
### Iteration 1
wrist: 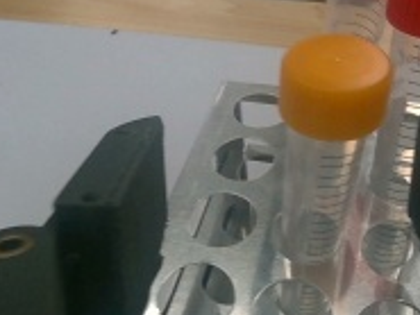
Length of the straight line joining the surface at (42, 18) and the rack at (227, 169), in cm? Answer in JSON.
{"result_cm": 32.6}
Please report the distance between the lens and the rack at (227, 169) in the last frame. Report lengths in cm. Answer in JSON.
{"result_cm": 15.2}
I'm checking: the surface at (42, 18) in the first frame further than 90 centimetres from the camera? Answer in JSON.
{"result": false}

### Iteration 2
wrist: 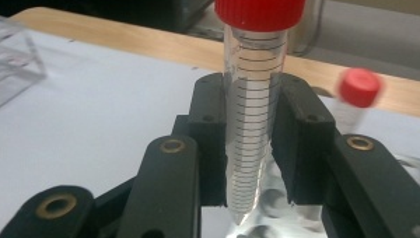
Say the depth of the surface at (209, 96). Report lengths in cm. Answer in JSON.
{"result_cm": 8.4}
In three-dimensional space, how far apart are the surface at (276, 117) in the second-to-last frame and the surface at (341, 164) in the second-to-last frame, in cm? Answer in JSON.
{"result_cm": 7.6}
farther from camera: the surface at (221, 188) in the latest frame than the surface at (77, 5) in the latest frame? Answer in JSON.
{"result": false}
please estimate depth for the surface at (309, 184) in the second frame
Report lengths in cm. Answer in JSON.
{"result_cm": 7.9}
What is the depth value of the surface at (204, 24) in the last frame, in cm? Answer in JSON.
{"result_cm": 187.6}
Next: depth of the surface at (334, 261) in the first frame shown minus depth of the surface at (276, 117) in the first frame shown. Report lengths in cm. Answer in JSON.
{"result_cm": -5.0}
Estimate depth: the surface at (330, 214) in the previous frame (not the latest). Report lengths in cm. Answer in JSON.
{"result_cm": 10.9}
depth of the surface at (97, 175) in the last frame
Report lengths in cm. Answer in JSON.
{"result_cm": 27.7}
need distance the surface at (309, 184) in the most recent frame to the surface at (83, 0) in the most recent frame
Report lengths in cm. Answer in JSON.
{"result_cm": 162.0}
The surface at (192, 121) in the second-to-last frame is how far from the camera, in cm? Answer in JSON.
{"result_cm": 27.7}
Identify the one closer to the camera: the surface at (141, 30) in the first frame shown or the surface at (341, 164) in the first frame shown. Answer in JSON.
{"result": "surface at (341, 164) in the first frame shown"}
